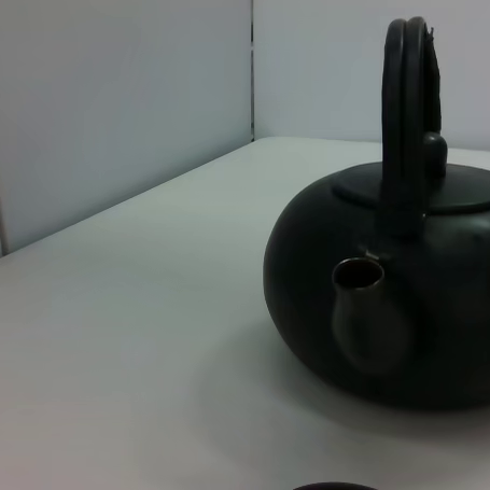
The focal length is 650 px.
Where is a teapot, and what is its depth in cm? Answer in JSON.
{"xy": [399, 263], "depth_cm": 24.1}
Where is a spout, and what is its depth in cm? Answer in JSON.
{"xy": [373, 329], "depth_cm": 22.0}
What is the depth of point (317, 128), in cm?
74.1
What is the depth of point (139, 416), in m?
0.285
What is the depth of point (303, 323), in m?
0.276
